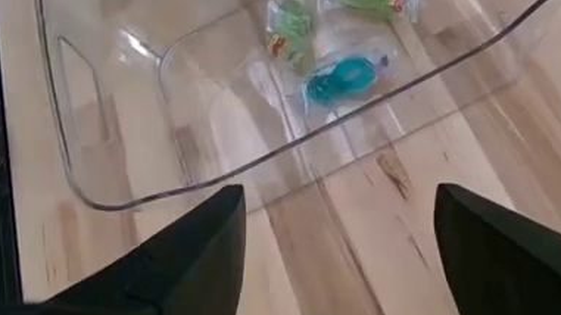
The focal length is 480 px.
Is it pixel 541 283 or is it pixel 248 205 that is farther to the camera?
pixel 248 205

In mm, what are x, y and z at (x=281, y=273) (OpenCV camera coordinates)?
(1, 67, 286)

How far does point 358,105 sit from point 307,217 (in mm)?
77

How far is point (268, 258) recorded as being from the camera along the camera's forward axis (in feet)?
0.954

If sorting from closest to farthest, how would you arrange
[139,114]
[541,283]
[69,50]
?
1. [541,283]
2. [139,114]
3. [69,50]

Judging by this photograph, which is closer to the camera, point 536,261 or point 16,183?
point 536,261

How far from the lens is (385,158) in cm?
28.4

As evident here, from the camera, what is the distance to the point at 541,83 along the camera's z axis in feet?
0.873

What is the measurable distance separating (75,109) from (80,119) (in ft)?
0.035

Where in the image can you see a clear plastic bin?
[102, 175]

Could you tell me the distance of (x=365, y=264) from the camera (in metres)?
0.271

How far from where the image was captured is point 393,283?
26.4 centimetres

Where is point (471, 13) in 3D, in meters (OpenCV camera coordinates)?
(0.121, -0.091, 0.291)

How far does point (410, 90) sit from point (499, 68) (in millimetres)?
54

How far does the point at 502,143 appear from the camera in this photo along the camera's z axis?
0.264 metres

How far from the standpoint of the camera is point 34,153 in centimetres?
37.5

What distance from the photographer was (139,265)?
0.231 feet

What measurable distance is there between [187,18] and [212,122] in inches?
3.67
